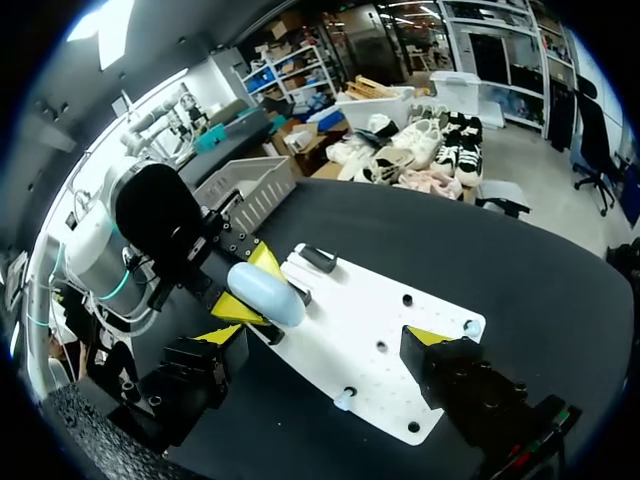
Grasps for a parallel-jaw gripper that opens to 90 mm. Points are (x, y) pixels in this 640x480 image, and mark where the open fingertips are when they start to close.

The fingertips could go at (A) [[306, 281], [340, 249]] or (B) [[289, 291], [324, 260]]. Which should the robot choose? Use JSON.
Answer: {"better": "A", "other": "finger_hits_object"}

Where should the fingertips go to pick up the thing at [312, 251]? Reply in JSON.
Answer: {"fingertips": [[313, 275], [331, 251]]}

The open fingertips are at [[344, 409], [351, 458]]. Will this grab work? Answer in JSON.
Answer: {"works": false, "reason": "finger_hits_object"}

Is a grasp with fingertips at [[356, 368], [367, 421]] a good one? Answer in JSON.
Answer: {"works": false, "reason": "slips"}

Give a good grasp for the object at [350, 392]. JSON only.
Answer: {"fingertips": [[331, 397], [364, 397]]}

